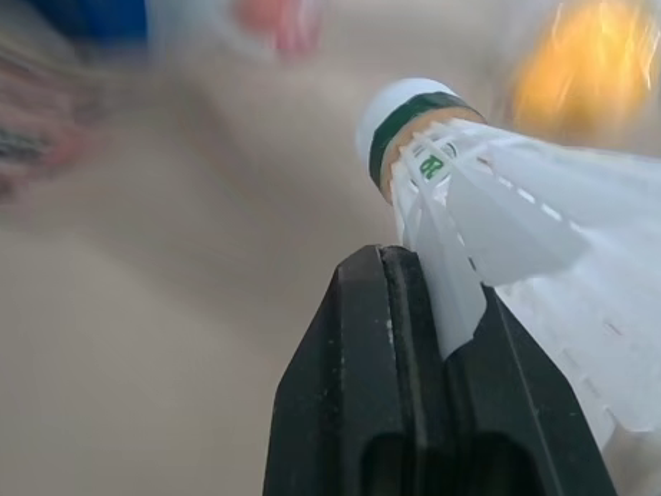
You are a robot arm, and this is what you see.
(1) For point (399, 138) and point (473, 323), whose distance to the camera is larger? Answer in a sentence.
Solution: Between point (399, 138) and point (473, 323), the one lying at greater depth is point (399, 138).
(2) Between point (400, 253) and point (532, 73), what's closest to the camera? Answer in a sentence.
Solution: Looking at point (400, 253) and point (532, 73), the camera sits closer to point (400, 253).
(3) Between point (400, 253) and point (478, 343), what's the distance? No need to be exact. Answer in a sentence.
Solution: The segment joining point (400, 253) and point (478, 343) has a length of 20 mm.
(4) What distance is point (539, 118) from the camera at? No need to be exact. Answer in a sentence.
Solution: In this image, the depth of point (539, 118) is roughly 334 mm.
